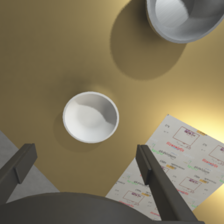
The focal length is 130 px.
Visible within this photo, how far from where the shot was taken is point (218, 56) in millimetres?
206

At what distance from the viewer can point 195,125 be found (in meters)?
0.24

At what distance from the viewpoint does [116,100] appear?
212mm

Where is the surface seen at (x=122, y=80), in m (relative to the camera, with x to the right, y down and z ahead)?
(0.015, -0.049, 0.201)

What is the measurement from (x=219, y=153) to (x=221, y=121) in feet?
0.23

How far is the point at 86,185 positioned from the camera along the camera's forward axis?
0.27m

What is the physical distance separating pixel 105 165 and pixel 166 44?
0.747ft

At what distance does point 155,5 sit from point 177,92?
0.402ft

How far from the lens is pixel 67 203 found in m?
0.03

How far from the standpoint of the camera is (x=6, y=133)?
0.21m

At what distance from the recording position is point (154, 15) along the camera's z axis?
170 mm

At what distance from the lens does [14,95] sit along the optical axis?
0.19 m

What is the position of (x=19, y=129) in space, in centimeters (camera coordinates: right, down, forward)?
(-16.0, 2.9, 21.0)

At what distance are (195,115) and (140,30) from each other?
164 millimetres

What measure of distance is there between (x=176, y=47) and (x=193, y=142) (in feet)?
0.56

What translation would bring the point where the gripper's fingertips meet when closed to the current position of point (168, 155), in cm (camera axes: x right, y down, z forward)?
(13.0, 5.0, 15.2)

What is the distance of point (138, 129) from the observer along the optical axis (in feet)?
0.77

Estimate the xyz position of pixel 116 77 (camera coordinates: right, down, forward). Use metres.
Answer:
(0.006, -0.052, 0.199)

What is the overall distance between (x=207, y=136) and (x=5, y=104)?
35.2 cm
